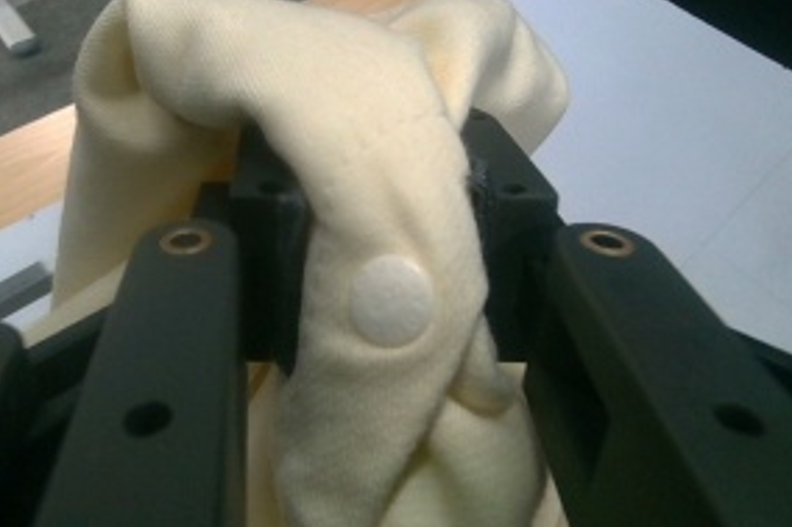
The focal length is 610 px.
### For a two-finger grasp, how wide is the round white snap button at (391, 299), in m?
roughly 0.011m

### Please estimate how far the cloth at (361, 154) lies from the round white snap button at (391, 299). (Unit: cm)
Roughly 2.0cm.

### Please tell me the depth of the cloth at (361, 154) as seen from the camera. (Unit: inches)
The depth is 3.3in.

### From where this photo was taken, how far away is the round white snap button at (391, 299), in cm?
It's roughly 7.9cm from the lens.

